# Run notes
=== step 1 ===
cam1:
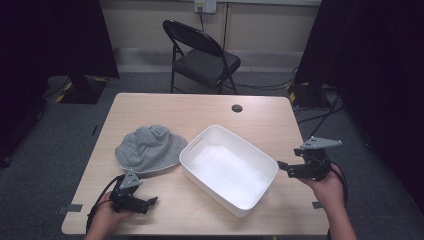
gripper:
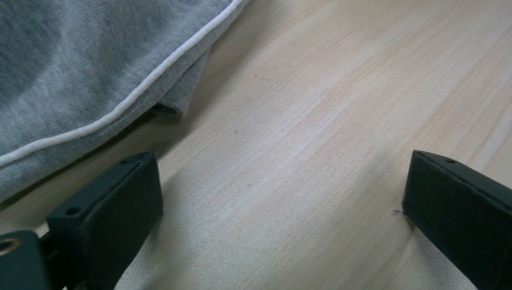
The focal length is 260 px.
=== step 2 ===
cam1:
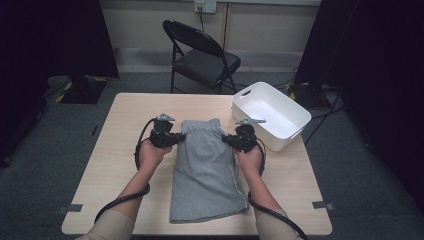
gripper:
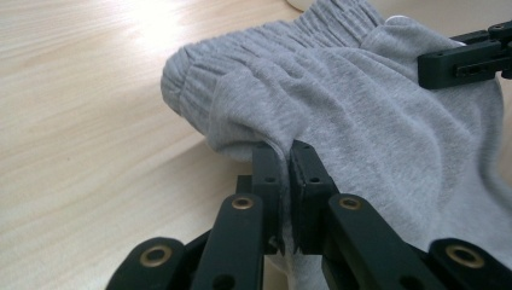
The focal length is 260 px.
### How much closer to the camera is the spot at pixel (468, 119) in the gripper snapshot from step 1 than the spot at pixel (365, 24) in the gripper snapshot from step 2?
4.9 centimetres

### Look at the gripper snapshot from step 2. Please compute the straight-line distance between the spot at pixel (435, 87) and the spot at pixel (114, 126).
approx. 22.2 centimetres

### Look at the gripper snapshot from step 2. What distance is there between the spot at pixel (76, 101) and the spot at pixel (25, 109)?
approx. 3.1 centimetres

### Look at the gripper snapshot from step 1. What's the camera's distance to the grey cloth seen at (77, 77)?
approx. 8.3 centimetres

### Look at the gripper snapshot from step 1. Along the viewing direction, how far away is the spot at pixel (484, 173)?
approx. 10.8 centimetres

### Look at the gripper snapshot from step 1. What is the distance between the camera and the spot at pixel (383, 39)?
approx. 14.3 centimetres

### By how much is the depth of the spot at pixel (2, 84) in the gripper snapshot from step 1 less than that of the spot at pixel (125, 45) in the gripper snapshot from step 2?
15.2 centimetres

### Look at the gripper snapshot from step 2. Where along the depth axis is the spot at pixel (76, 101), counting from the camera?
approx. 19.4 centimetres

